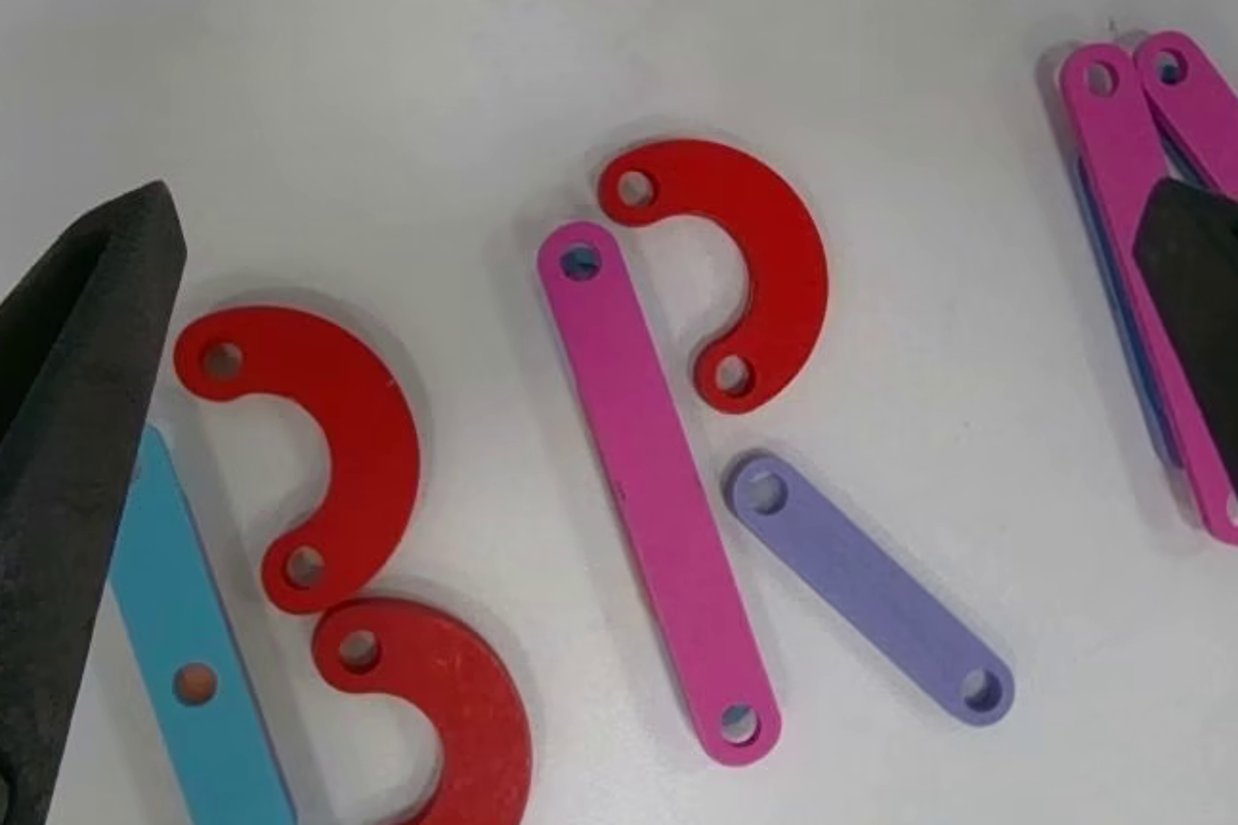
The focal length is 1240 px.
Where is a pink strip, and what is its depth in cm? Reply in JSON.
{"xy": [614, 359], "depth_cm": 28.7}
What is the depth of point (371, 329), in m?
0.291
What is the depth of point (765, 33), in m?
0.311
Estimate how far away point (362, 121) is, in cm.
29.6
